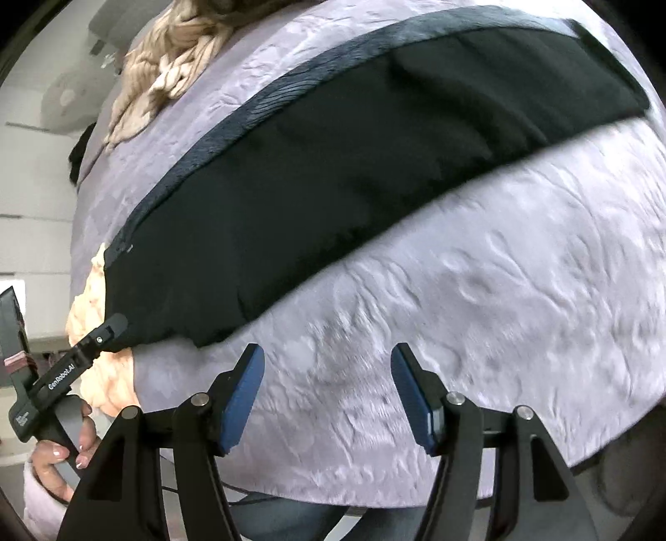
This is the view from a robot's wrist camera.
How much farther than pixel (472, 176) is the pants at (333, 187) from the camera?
0.041 m
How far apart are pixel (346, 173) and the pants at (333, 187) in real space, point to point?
0.013 m
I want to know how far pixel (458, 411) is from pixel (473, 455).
0.018 m
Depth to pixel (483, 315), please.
0.121 m
